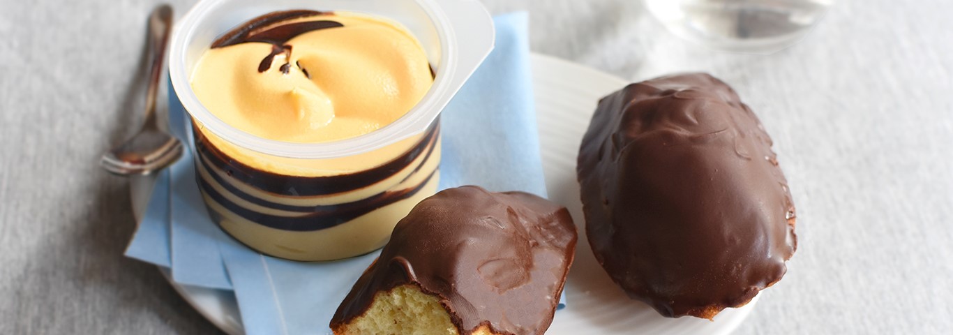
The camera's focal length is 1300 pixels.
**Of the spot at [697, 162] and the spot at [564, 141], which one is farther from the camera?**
spot at [564, 141]

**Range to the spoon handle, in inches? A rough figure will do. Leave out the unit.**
17

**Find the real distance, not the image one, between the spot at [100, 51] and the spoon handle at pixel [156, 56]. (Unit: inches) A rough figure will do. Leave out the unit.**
1

